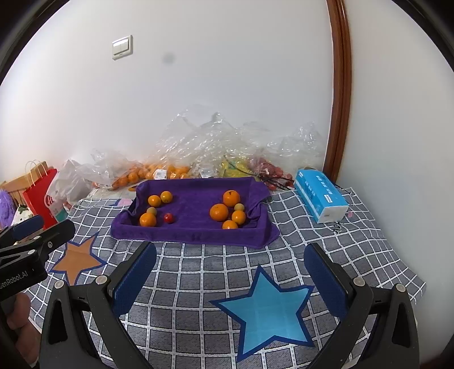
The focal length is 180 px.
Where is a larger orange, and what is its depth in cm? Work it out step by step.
Pixel: (218, 212)
Edges: (209, 212), (228, 212)
Size in pixels = 228 − 209 = 19 px
Actual size ≈ 4.3 cm
Depth = focal length × actual size ÷ size in pixels = 180 × 4.3 ÷ 19 = 40.7 cm
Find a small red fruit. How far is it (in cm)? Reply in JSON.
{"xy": [169, 219], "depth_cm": 38.8}
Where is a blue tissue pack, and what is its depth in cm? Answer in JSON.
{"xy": [327, 205], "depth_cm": 34.7}
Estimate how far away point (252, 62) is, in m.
0.455
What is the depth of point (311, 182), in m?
0.412
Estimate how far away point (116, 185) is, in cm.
52.7
